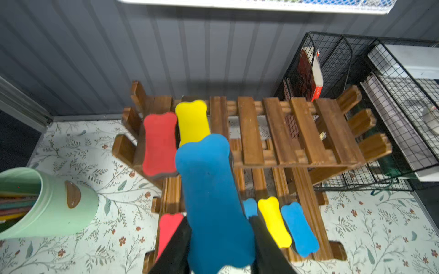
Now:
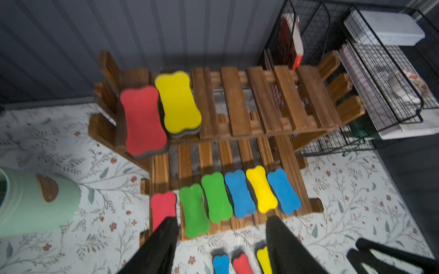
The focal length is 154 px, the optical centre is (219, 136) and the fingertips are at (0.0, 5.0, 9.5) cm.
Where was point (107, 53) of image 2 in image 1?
[137, 83]
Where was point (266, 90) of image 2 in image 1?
[282, 121]
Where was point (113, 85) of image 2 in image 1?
[139, 109]
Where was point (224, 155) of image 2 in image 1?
[237, 180]
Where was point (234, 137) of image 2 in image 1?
[246, 165]
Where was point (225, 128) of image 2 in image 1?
[238, 155]
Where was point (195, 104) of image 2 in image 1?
[209, 131]
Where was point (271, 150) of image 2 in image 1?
[287, 181]
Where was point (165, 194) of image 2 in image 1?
[174, 215]
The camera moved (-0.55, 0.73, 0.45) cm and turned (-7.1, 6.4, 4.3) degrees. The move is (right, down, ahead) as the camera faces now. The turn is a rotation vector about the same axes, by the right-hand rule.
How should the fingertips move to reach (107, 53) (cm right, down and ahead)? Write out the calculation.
Same point in image 1: (137, 83)
Lens distortion: small, but non-square pixels can throw off triangulation
Depth by eye ≈ 16.6 cm
Right of the camera ≈ -12.1 cm
Down from the camera ≈ -8.4 cm
Offset = (right, down, depth) - fingertips = (-12.1, -8.4, 16.6) - (0.0, 5.0, 9.5) = (-12.1, -13.4, 7.1) cm
Between the fingers? no
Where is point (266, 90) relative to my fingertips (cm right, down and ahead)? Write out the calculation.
Same point in image 1: (282, 121)
Lens distortion: small
With the camera's turn undone = (282, 121) rotated by (7.1, -6.4, -4.3) degrees = (262, 98)
Disparity in y = 98 - 90 = 8 px, too small to triangulate
Depth by eye ≈ 21.7 cm
Right of the camera ≈ 6.7 cm
Down from the camera ≈ -6.1 cm
Offset = (right, down, depth) - fingertips = (6.7, -6.1, 21.7) - (0.0, 5.0, 9.5) = (6.7, -11.1, 12.2) cm
Between the fingers? no
